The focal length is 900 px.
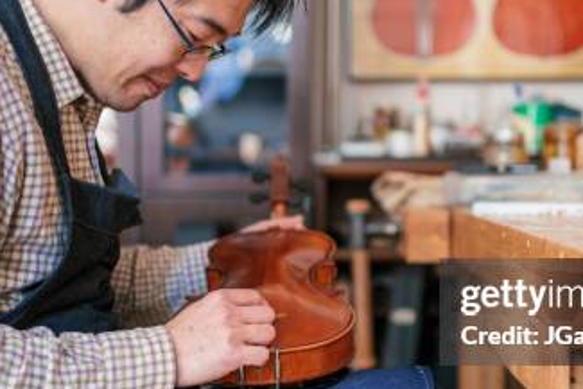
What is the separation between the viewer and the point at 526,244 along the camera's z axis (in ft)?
3.69

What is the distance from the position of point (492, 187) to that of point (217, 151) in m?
1.36

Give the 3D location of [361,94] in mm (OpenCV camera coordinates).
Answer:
(271, -389, 3469)

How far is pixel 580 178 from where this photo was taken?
1867 millimetres

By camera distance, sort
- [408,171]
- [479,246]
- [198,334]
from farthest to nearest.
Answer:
1. [408,171]
2. [479,246]
3. [198,334]

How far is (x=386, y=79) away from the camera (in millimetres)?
3428

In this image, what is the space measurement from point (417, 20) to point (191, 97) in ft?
2.97

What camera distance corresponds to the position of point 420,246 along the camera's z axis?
2095 millimetres

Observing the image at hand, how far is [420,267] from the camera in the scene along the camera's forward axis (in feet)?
10.3

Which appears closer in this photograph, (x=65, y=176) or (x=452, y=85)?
(x=65, y=176)

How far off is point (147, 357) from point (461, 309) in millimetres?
368

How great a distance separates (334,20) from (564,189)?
172cm

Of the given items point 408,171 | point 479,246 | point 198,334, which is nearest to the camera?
point 198,334

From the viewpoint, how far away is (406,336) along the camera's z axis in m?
3.09

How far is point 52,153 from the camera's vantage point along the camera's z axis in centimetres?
117

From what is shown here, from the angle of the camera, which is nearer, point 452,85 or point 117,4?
point 117,4

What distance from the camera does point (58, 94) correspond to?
4.07ft

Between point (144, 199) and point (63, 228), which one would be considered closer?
point (63, 228)

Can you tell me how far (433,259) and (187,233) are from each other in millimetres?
1193

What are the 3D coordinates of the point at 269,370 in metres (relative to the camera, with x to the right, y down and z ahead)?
(-0.03, 0.22, 1.12)

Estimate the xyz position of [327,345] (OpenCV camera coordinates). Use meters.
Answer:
(0.05, 0.19, 1.14)

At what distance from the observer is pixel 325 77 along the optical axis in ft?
11.0

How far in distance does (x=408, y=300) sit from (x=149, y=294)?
1.59 meters
